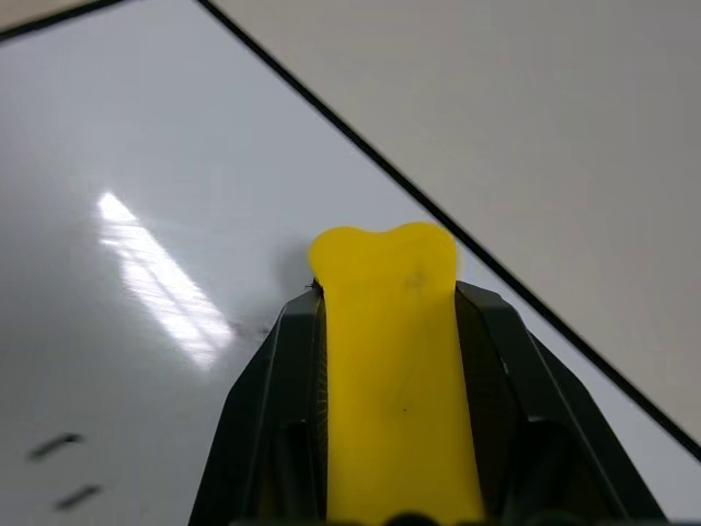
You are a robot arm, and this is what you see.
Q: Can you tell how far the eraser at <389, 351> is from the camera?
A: about 0.089 m
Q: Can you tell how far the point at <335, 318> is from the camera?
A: about 0.092 m
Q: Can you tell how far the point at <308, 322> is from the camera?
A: about 0.079 m
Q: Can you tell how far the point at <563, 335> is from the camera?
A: about 0.114 m
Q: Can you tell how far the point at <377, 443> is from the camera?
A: about 0.080 m
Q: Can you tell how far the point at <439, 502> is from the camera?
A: about 0.075 m
